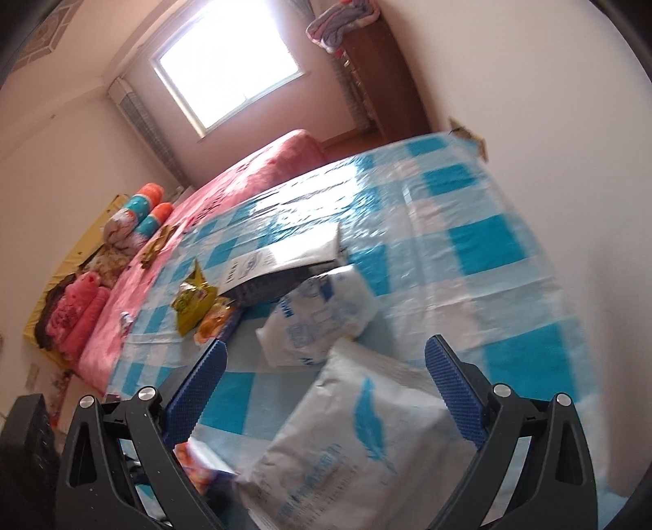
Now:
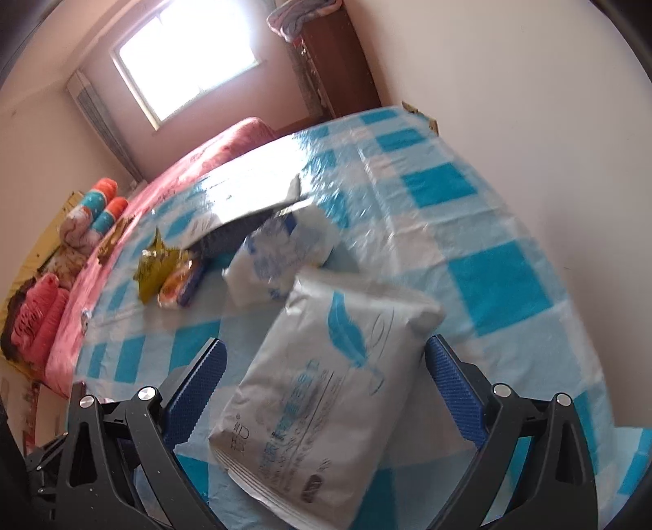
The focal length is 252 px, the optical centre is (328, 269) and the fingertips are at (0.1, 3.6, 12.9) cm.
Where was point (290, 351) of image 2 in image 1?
[316, 431]
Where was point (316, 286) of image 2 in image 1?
[348, 368]
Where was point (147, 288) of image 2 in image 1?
[184, 323]
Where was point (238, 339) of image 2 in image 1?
[270, 396]
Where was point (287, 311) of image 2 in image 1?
[317, 390]
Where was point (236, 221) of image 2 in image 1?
[274, 274]
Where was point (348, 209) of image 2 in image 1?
[389, 269]
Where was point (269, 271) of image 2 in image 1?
[304, 338]
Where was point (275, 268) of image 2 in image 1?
[310, 336]
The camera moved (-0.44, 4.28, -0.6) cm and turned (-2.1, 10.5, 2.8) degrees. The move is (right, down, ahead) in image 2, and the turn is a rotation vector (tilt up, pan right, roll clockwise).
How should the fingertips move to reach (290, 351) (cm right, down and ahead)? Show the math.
Match in image 1: (316, 431)
Lens distortion: too large to triangulate
Depth by eye ≈ 12.0 cm
Right of the camera = (x - centre x) * depth / focal length = (290 - 328) * 12.0 / 252 = -1.8 cm
Down from the camera = (y - centre y) * depth / focal length = (351 - 269) * 12.0 / 252 = 3.9 cm
From the fingertips = (right, down, depth) - fingertips = (-1.8, 3.9, 12.0) - (0.1, 3.6, 12.9) = (-1.9, 0.3, -0.9) cm
Between the fingers? yes
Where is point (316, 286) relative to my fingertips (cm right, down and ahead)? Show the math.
Match in image 1: (348, 368)
Lens distortion: too large to triangulate
Depth by eye ≈ 14.0 cm
Right of the camera = (x - centre x) * depth / focal length = (316 - 328) * 14.0 / 252 = -0.7 cm
Down from the camera = (y - centre y) * depth / focal length = (286 - 269) * 14.0 / 252 = 0.9 cm
From the fingertips = (right, down, depth) - fingertips = (-0.7, 0.9, 14.0) - (0.1, 3.6, 12.9) = (-0.8, -2.7, 1.1) cm
Between the fingers? no
